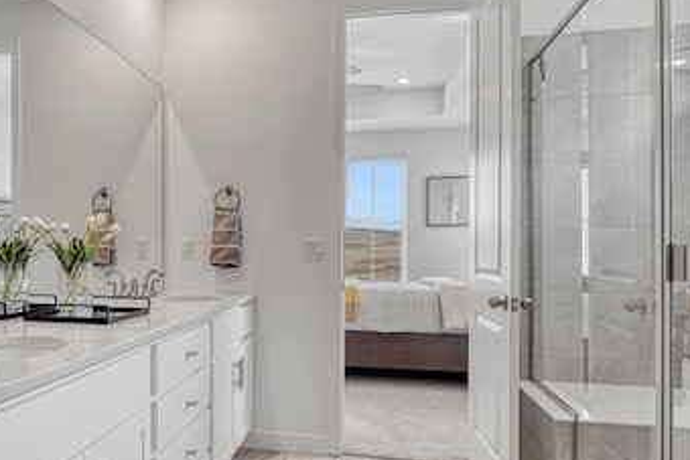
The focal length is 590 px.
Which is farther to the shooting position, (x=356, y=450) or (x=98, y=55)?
(x=356, y=450)

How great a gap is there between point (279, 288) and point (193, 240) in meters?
0.53

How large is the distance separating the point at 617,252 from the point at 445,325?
2.16 metres

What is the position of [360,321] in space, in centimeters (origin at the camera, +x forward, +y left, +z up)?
(460, -9, -71)

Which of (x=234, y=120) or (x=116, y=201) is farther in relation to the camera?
(x=234, y=120)

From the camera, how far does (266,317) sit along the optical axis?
3.04 meters

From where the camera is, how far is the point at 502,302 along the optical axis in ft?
7.71

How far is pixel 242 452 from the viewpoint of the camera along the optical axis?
2.96m

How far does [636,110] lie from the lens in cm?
242

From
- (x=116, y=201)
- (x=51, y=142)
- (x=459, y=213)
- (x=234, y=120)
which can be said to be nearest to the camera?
(x=51, y=142)

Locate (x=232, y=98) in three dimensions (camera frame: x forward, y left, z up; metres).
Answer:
(3.10, 0.61, 0.69)

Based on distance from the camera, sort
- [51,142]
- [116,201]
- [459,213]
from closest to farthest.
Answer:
1. [51,142]
2. [116,201]
3. [459,213]

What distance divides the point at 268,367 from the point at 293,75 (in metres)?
1.52

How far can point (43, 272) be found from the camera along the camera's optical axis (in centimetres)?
199

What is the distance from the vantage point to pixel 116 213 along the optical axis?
264 cm

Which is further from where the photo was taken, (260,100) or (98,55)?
(260,100)

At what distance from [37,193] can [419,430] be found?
2.47 m

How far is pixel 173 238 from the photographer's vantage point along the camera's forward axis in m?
3.10

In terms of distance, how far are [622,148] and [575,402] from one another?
1.02m

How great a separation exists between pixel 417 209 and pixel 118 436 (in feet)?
20.2

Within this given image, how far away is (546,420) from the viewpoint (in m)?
2.45

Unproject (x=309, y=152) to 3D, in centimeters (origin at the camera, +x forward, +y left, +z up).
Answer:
(305, 20, 39)

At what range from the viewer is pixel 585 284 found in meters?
2.74
